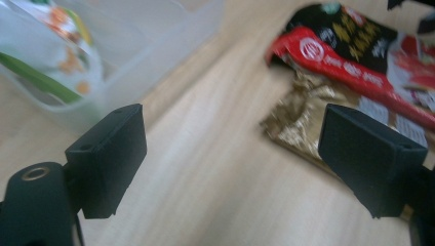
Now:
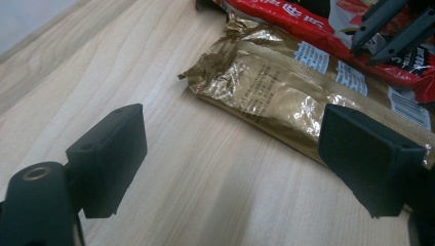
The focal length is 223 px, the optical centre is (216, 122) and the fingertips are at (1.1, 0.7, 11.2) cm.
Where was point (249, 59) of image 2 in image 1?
[316, 112]
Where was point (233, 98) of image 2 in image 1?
[304, 145]
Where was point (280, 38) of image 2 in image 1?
[343, 95]
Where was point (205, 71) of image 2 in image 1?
[278, 118]
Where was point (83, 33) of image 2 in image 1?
[185, 85]
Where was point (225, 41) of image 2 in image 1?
[294, 94]
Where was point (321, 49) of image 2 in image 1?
[381, 106]
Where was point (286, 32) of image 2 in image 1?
[348, 89]
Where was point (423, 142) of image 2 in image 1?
out of view
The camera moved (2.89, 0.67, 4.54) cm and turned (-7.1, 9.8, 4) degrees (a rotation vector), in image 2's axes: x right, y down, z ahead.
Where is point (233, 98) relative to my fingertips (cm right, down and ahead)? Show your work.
Same point in image 1: (304, 145)
Lens distortion: small
Without the rotation = (304, 145) rotated by (7.1, -9.8, -4) degrees = (262, 112)
Disparity in x = 262 - 233 = 29 px
Pixels from centre = 262 - 216 = 46 px
Depth = (focal length · move right - pixels from centre · move ahead) / disparity = (223 · 2.89 - 46 · 4.54) / 29 = (644.47 - 208.84) / 29 = 435.63 / 29 = 15.0 cm
Right of the camera = (x - centre x) · depth / focal length = (233 - 216) · 15.0 / 223 = 1.1 cm
Down from the camera = (y - centre y) · depth / focal length = (98 - 122) · 15.0 / 223 = -1.6 cm
From the fingertips = (right, down, depth) - fingertips = (1.1, -1.6, 15.0) - (1.1, 0.7, 11.2) = (0.0, -2.3, 3.8) cm
Between the fingers? no
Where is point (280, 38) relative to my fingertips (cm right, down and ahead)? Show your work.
Same point in image 1: (343, 95)
Lens distortion: small
Without the rotation = (343, 95) rotated by (7.1, -9.8, -4) degrees = (296, 62)
Disparity in y = 62 - 38 = 24 px
Pixels from centre = 62 - 122 = -60 px
Depth = (focal length · move down - pixels from centre · move ahead) / disparity = (223 · 0.67 - (-60) · 4.54) / 24 = (149.41 - (-272.4)) / 24 = 421.81 / 24 = 17.6 cm
Right of the camera = (x - centre x) · depth / focal length = (280 - 216) · 17.6 / 223 = 5.1 cm
Down from the camera = (y - centre y) · depth / focal length = (38 - 122) · 17.6 / 223 = -6.6 cm
From the fingertips = (right, down, depth) - fingertips = (5.1, -6.6, 17.6) - (1.1, 0.7, 11.2) = (4.0, -7.3, 6.4) cm
Between the fingers? no
